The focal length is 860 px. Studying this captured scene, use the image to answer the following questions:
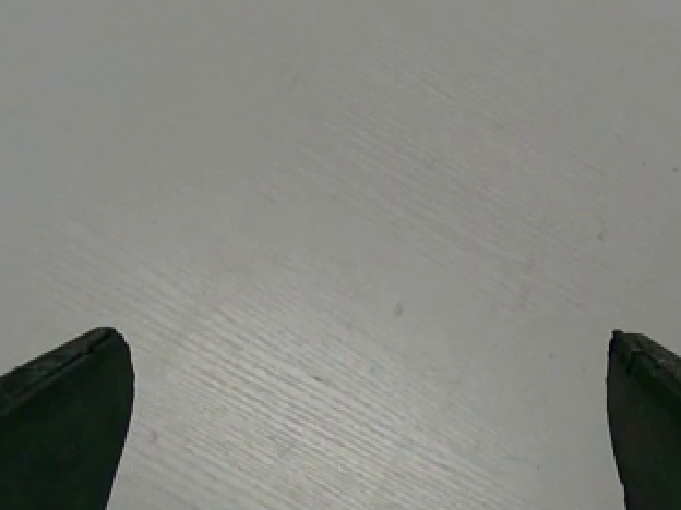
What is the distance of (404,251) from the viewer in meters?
0.414

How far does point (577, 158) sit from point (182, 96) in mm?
207

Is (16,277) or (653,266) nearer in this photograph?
(16,277)

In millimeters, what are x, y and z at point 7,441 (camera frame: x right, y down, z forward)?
(-40, 23, 106)

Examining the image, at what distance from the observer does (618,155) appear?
459mm

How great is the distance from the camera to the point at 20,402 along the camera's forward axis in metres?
0.110

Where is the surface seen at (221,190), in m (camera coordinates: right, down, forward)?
(-0.055, -0.030, 0.402)

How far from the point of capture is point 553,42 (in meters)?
0.472

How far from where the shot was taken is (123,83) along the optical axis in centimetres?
40.8

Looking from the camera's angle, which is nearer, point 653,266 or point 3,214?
point 3,214

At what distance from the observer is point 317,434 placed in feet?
1.239

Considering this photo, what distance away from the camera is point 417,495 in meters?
0.379

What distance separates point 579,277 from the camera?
0.431 m

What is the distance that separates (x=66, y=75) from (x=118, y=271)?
0.320ft

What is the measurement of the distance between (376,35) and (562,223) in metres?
0.137

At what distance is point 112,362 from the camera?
14.3 cm

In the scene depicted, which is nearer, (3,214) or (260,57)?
(3,214)

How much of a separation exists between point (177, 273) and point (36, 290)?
59mm

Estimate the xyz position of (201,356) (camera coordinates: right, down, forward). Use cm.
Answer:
(-6.0, 4.4, 37.7)

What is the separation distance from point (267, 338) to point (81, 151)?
11.9 cm

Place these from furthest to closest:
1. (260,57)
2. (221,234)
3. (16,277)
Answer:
(260,57)
(221,234)
(16,277)

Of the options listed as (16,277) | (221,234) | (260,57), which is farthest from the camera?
(260,57)

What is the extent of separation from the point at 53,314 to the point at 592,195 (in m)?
0.273
